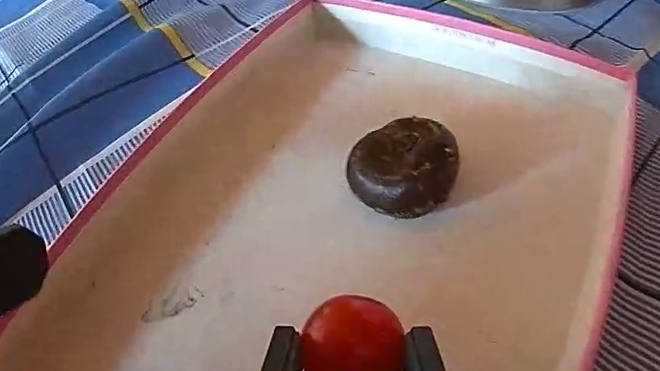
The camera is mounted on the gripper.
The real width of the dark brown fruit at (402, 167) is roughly 4 centimetres.
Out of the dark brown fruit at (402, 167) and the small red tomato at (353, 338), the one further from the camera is the dark brown fruit.
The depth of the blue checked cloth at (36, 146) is 23 centimetres.
